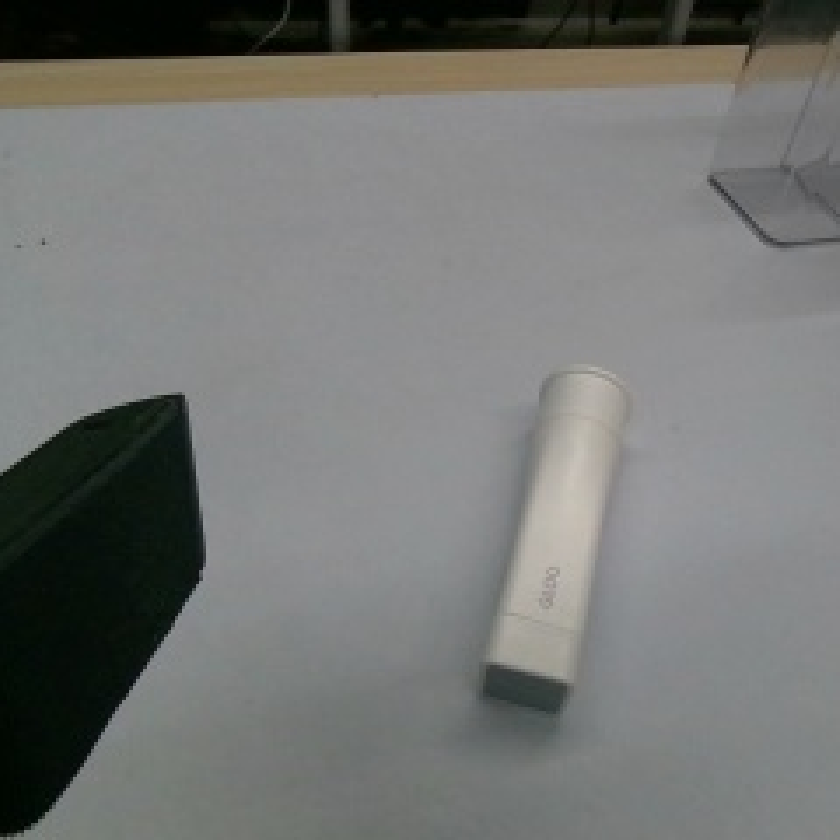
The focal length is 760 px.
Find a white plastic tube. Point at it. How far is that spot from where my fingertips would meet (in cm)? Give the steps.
Where the fingertips would meet: at (573, 463), depth ~ 11.2 cm
White plastic tube: at (558, 526), depth ~ 17.7 cm
Ahead = object depth - fingertip depth = 17.7 - 11.2 = 6.5 cm
Right of the fingertips ~ 0.3 cm
Down from the fingertips ~ 1.9 cm
Total distance = sqrt(ahead**2 + right**2 + down**2) = sqrt(6.5**2 + 0.3**2 + 1.9**2) = 6.8 cm
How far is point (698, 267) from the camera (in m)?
0.29
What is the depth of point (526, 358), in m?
0.24
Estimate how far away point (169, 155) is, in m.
0.30
